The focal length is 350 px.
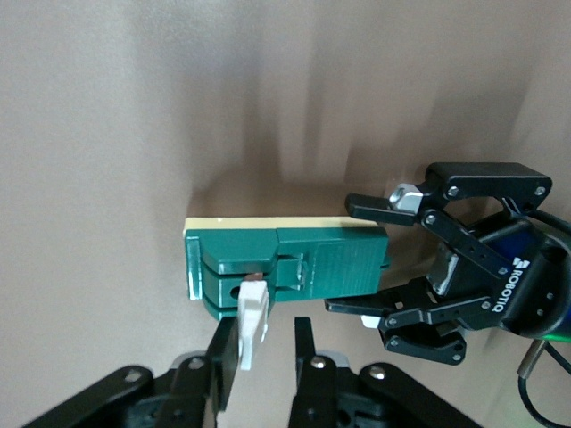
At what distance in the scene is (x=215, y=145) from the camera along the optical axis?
19.3 cm

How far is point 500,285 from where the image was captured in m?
0.21

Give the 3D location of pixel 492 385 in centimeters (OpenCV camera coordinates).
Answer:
(20.1, 16.8, 33.7)

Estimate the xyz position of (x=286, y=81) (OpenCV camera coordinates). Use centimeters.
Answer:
(-0.1, -7.2, 18.5)

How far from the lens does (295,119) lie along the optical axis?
194 mm

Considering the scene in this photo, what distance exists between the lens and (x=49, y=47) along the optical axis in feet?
0.53

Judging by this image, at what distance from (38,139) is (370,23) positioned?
0.600ft

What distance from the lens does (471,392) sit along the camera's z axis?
1.103 feet

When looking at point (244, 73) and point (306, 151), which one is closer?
point (244, 73)

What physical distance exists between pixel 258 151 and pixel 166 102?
0.06 m

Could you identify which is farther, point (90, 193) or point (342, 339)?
point (342, 339)

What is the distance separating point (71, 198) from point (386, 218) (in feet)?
0.58

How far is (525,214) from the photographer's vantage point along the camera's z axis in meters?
0.19

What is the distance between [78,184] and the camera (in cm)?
18.9

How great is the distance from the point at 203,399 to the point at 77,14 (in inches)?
6.82

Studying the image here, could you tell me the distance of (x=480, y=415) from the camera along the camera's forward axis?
35.6 centimetres

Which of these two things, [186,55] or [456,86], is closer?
[186,55]
